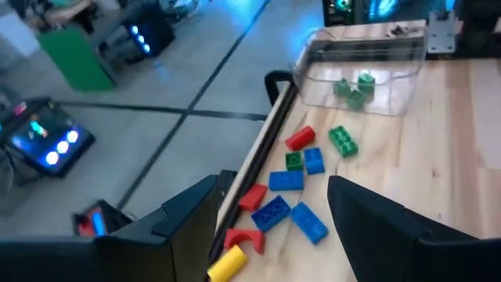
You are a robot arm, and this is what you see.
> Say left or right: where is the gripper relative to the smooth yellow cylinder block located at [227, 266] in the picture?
right
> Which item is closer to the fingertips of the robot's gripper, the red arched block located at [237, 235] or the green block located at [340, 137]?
red arched block
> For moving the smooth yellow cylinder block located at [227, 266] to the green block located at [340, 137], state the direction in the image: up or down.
up
